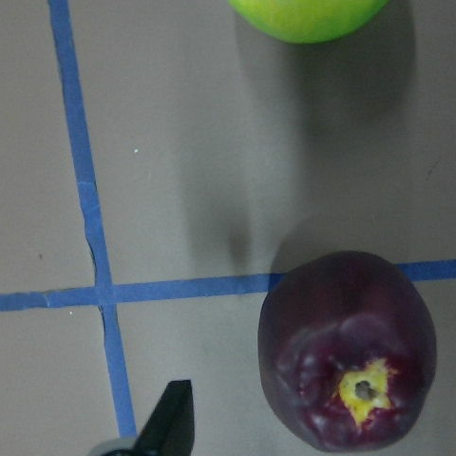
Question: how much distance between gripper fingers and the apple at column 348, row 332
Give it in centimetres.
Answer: The apple at column 348, row 332 sits 2.4 centimetres from the gripper's fingertips.

